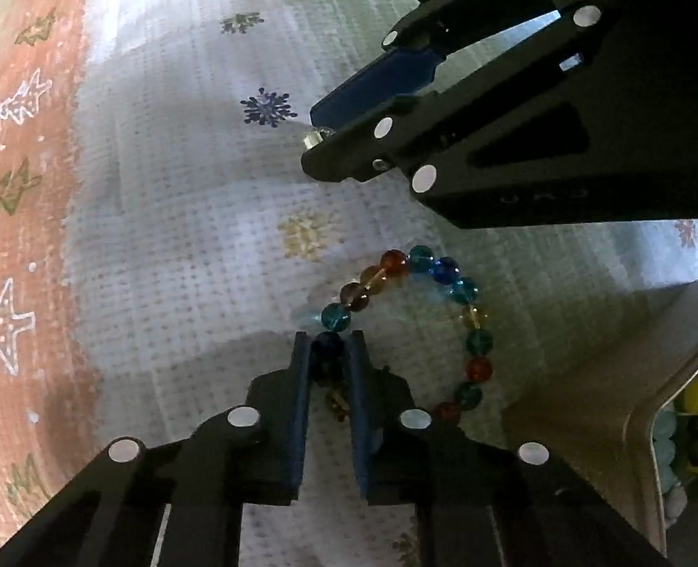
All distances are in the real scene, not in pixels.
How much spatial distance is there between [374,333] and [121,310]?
0.087 m

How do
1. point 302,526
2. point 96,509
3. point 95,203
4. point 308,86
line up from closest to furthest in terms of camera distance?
point 96,509 < point 302,526 < point 95,203 < point 308,86

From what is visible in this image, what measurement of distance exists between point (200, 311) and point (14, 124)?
0.517 ft

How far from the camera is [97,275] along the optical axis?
0.388 ft

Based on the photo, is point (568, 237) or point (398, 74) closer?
point (398, 74)

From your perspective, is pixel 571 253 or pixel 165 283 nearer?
pixel 165 283

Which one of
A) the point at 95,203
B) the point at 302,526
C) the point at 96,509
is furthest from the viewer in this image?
the point at 95,203

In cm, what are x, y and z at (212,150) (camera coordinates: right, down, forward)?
(-5.3, -5.2, 13.7)

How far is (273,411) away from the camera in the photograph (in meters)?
0.086

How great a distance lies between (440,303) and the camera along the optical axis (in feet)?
0.432

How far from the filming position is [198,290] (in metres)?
0.122

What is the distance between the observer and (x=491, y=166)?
0.072 m

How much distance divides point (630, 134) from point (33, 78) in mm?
262

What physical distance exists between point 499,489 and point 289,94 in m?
0.157

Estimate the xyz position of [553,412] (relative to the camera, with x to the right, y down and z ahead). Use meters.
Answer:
(0.062, 0.040, 0.101)

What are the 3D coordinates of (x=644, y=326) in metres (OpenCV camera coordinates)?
(0.134, 0.022, 0.136)

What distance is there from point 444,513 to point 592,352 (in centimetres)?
11.3

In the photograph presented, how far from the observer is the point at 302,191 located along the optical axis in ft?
0.451

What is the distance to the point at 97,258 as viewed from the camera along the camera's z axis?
120 millimetres

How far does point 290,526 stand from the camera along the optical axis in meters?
0.103

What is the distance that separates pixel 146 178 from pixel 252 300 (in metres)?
0.066

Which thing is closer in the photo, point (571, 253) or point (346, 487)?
point (346, 487)

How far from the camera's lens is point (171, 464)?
0.229ft
